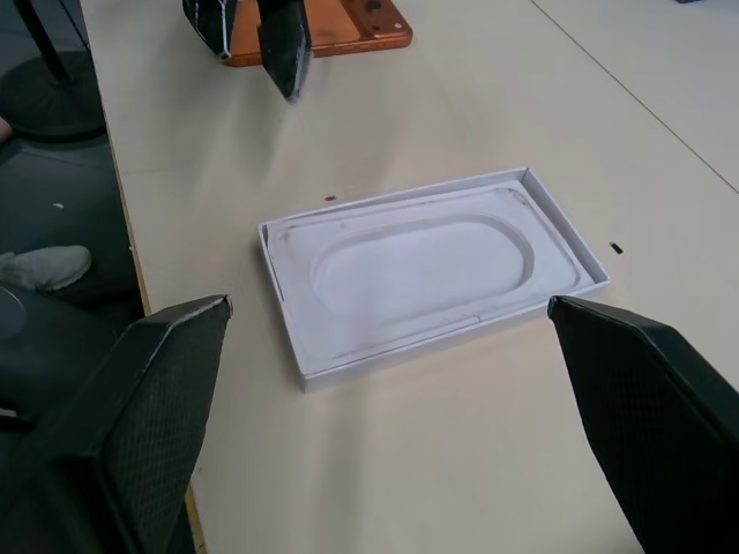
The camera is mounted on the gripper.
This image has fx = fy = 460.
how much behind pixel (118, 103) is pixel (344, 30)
5.0 centimeters
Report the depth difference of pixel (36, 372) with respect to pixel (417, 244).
8.6 centimeters
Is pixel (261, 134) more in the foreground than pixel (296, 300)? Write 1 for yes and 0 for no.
0
